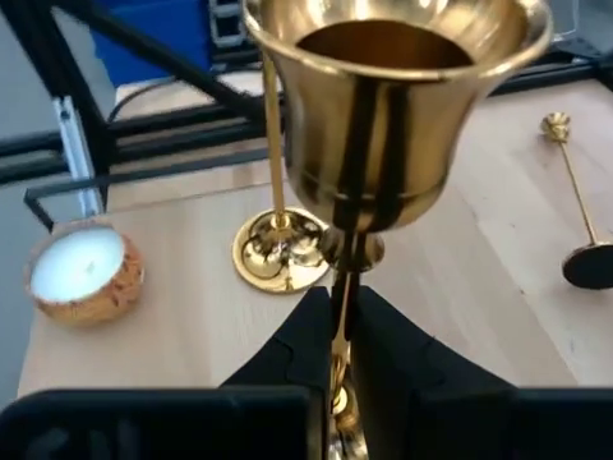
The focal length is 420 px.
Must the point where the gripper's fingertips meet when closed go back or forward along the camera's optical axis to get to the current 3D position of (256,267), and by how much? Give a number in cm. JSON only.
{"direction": "forward", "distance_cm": 15.1}

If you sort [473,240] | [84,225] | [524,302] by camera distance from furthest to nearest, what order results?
[473,240]
[524,302]
[84,225]

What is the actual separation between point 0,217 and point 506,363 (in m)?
1.764

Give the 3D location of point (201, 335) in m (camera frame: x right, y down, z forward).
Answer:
(-0.062, 0.061, 0.239)

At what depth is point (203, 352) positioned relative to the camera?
23.3cm

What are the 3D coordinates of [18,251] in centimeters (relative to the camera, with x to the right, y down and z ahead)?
(-101.7, 7.4, 141.9)

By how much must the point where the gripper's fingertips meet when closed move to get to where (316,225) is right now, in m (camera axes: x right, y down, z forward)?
(-0.001, -0.022, 0.168)

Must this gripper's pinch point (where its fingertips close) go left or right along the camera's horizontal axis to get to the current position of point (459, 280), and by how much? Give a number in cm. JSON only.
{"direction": "right", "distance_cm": 14.9}

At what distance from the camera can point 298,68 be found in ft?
0.205

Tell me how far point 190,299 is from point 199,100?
42.7 centimetres

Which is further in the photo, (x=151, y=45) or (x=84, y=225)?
(x=151, y=45)

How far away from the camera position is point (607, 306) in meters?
0.404

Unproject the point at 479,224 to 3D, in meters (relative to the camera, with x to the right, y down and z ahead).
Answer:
(0.195, -0.006, 0.471)

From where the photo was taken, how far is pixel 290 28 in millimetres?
80

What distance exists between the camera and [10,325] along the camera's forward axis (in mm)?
1247

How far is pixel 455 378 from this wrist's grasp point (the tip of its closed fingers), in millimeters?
51

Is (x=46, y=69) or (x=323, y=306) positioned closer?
(x=323, y=306)

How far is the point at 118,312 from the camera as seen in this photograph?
0.236 m

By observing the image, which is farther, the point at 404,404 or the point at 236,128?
the point at 236,128

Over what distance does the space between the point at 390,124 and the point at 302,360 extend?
40 mm

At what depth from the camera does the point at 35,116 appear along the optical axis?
1858mm

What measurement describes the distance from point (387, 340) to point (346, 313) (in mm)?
21

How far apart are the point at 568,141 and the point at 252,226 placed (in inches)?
19.05

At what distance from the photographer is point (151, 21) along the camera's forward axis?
187.3cm

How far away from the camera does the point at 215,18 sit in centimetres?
199.7

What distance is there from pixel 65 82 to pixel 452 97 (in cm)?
50.9

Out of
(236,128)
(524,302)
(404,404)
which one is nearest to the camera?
(404,404)
